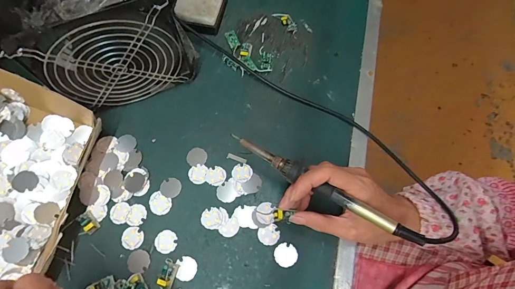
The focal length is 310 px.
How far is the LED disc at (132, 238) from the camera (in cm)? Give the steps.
Endpoints: (132, 226), (132, 250)
True span ≈ 2.7 cm
Apparent span = 250 - 226 = 24 px
Depth = focal length · true span / apparent span = 310 · 2.7 / 24 = 34.9 cm
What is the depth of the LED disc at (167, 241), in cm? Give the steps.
Endpoints: (166, 229), (166, 254)
True span ≈ 2.8 cm
Apparent span = 254 - 229 = 25 px
Depth = focal length · true span / apparent span = 310 · 2.8 / 25 = 34.7 cm
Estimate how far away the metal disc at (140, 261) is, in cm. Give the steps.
Endpoints: (138, 249), (138, 273)
True span ≈ 2.6 cm
Apparent span = 273 - 249 = 24 px
Depth = focal length · true span / apparent span = 310 · 2.6 / 24 = 33.6 cm
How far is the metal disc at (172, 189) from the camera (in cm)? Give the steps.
Endpoints: (159, 188), (181, 188)
True span ≈ 2.6 cm
Apparent span = 181 - 159 = 22 px
Depth = focal length · true span / apparent span = 310 · 2.6 / 22 = 36.6 cm
